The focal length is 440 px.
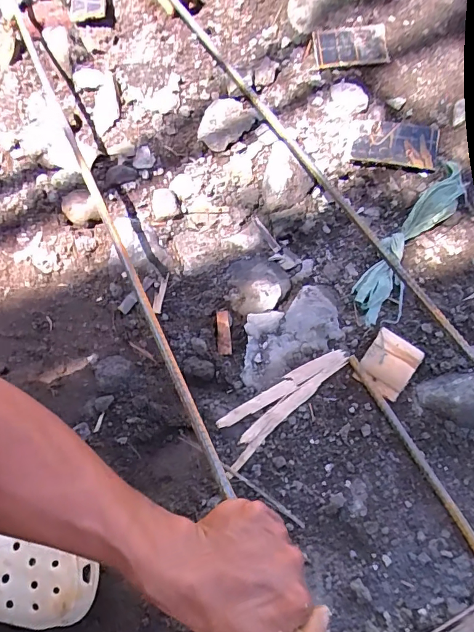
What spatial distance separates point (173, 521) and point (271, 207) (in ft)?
1.337

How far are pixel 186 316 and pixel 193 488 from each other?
20.3cm

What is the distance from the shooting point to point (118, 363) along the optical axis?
1.697 feet

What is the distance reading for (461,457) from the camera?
0.470 metres

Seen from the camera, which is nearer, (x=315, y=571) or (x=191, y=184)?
(x=315, y=571)

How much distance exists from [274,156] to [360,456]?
40.6 cm

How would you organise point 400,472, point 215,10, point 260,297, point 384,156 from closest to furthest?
1. point 400,472
2. point 260,297
3. point 384,156
4. point 215,10

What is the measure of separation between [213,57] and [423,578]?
743mm

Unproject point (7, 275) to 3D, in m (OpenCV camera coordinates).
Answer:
(-0.301, -0.054, 0.571)

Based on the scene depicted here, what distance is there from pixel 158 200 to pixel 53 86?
1.042 feet

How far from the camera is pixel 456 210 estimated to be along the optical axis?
0.572 meters

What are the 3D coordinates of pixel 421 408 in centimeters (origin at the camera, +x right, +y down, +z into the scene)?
(20.8, 10.5, 49.2)

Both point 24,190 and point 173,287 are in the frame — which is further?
point 24,190

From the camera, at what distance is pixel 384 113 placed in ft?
2.028

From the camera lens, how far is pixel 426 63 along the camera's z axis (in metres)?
0.644

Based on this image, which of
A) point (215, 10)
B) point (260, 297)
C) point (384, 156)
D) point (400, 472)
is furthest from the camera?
point (215, 10)

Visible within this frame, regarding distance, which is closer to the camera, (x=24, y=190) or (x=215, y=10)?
(x=24, y=190)

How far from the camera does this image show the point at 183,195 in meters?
0.603

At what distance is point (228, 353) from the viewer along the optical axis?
21.17 inches

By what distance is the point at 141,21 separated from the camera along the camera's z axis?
0.703 metres

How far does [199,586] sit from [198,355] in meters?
0.267

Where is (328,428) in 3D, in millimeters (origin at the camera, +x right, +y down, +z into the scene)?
(103, 127, 491)

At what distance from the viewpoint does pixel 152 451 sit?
1.630 feet
